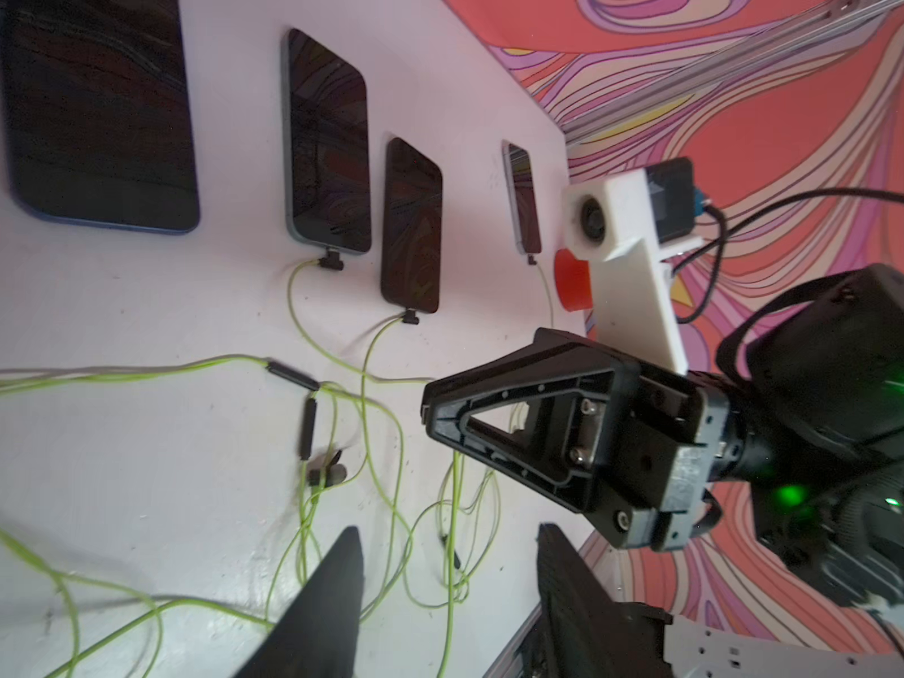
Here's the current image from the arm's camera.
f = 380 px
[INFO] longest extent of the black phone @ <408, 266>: 150mm
